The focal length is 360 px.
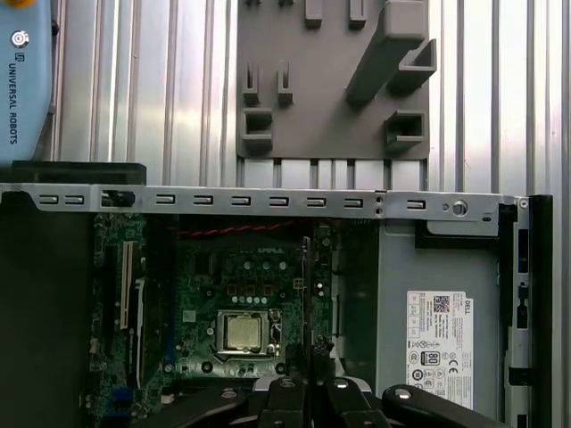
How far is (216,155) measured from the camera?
37.7cm

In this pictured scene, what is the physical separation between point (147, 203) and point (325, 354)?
13.0cm

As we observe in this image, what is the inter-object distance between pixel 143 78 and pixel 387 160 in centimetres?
27.8

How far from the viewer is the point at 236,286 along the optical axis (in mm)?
358

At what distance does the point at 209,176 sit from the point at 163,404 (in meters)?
0.24

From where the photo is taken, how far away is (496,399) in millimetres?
219

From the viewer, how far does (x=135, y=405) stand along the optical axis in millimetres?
352

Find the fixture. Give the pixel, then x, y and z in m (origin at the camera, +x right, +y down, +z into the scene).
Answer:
[330,80], at (0.049, -0.147, 0.376)

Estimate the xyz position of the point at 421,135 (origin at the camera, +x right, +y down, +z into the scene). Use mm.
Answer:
(132, -81, 339)

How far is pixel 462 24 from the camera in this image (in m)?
0.39

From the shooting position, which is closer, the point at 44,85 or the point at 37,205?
the point at 37,205

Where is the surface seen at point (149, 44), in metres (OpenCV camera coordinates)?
(-0.146, -0.189, 0.379)

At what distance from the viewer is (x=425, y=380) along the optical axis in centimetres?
22.0

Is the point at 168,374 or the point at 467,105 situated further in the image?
the point at 467,105

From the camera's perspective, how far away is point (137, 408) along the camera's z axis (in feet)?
1.15

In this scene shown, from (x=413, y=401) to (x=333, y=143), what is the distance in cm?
30.3

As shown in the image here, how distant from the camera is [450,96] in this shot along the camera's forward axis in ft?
1.25

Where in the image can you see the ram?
[306,294]

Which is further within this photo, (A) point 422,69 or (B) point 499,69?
(B) point 499,69
